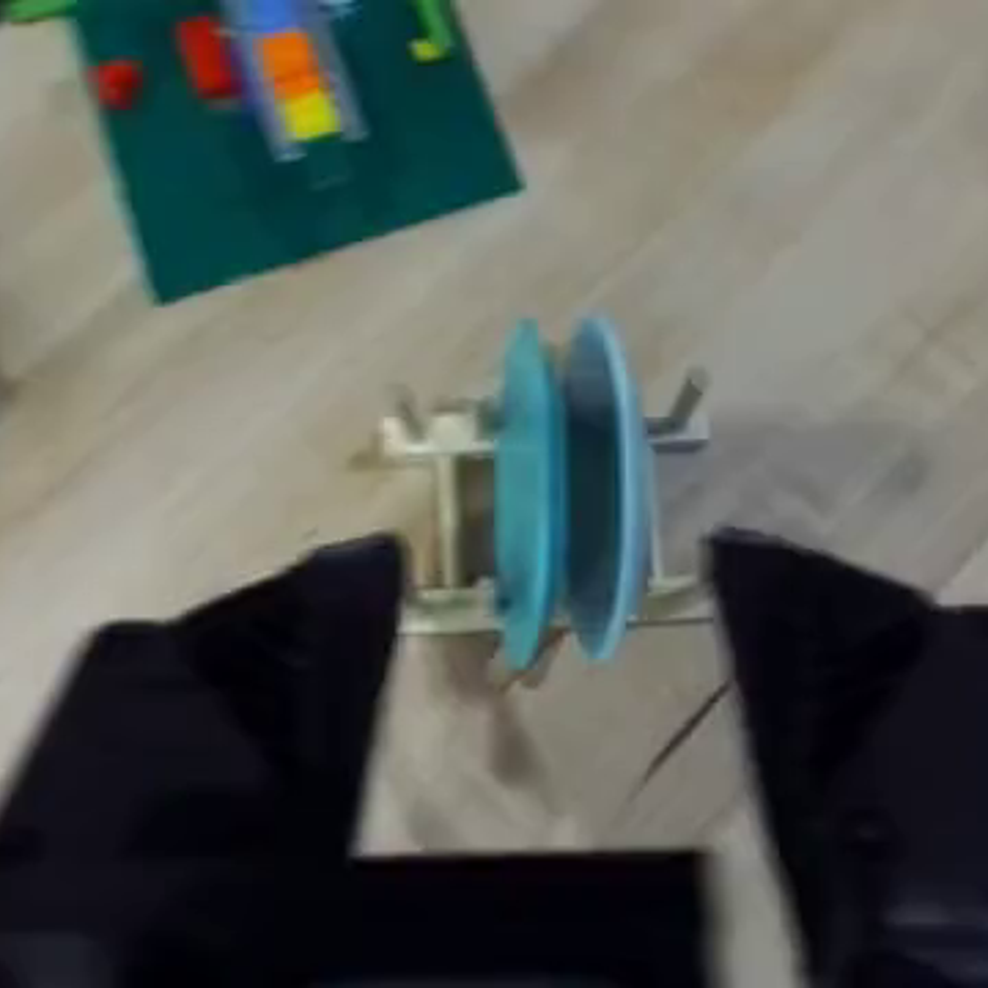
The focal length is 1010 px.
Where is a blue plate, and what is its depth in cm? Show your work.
Location: (528, 434)
Opposite edges: (531, 322), (531, 662)
Apparent size = 662 - 322 = 340 px
Physical size ≈ 10.6 cm
Distance from the camera = focal length · physical size / apparent size = 1010 · 10.6 / 340 = 31.5 cm
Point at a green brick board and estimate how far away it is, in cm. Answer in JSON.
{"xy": [237, 209], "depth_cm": 42.0}
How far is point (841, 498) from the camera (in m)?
0.399
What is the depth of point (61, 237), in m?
0.420
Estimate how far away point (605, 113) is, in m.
0.434
